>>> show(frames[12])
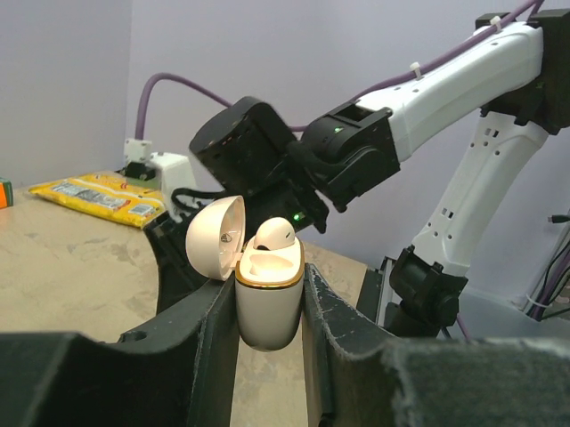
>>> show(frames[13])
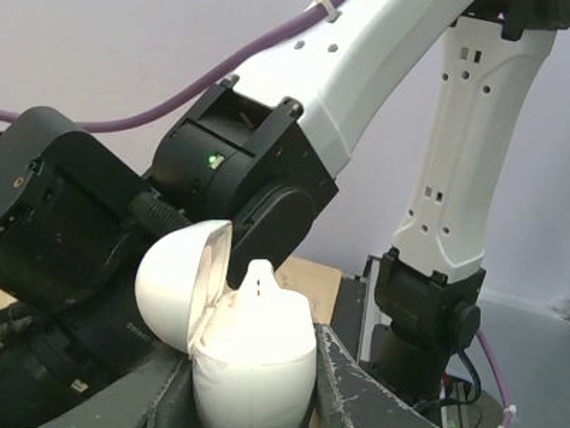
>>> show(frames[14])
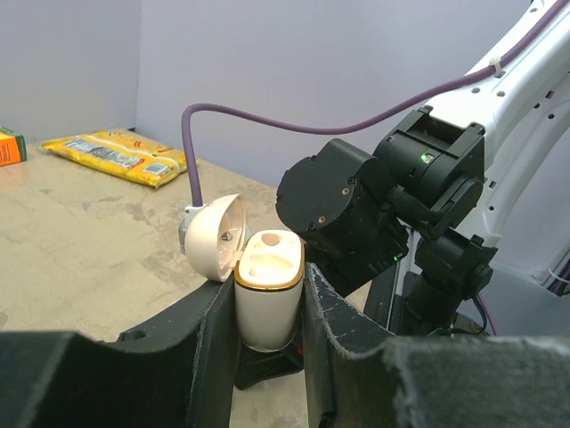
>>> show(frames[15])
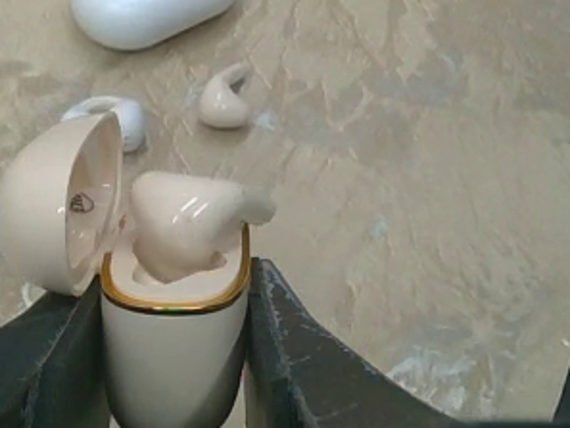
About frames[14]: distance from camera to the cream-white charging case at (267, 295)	107 mm
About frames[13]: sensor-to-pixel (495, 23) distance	359 mm
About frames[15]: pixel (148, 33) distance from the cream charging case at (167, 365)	170 mm
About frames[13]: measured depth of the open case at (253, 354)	96 mm
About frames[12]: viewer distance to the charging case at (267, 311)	106 mm
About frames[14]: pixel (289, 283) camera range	109 mm
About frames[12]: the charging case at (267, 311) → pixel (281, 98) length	712 mm
